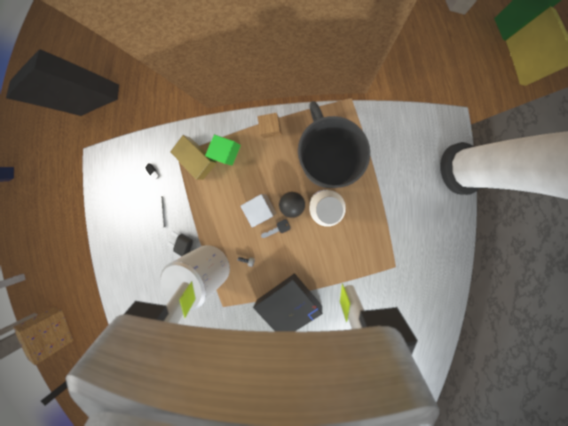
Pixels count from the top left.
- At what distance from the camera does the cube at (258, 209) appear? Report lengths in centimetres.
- 35.3 cm
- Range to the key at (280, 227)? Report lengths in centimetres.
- 38.5 cm
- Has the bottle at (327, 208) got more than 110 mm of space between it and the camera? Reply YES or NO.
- YES
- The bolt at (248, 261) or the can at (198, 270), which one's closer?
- the can
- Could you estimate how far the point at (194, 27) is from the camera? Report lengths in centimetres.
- 51.1 cm
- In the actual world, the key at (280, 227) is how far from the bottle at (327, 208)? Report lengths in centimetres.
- 13.8 cm
